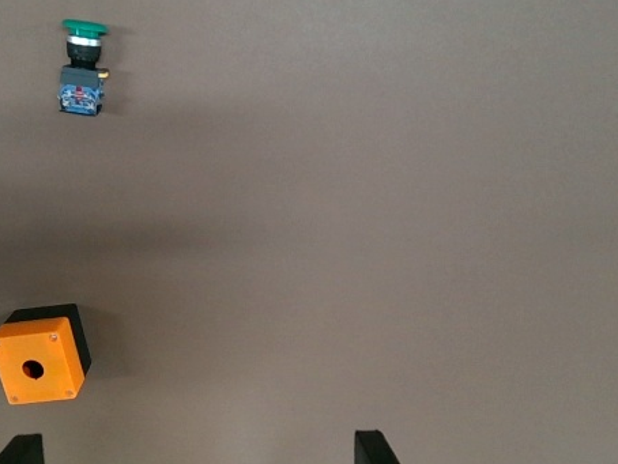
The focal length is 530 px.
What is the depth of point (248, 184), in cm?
52.0
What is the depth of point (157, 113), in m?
0.497
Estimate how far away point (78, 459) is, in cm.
64.3
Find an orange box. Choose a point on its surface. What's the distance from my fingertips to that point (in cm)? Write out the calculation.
Where the fingertips would meet: at (199, 441), depth ≈ 16.4 cm
Orange box: at (38, 359), depth ≈ 52.0 cm
Ahead = object depth - fingertip depth = 52.0 - 16.4 = 35.6 cm
Right of the fingertips ≈ -18.3 cm
Down from the fingertips ≈ 4.9 cm
Distance = √(ahead² + right² + down²) = √(35.6² + (-18.3)² + 4.9²) = 40.3 cm
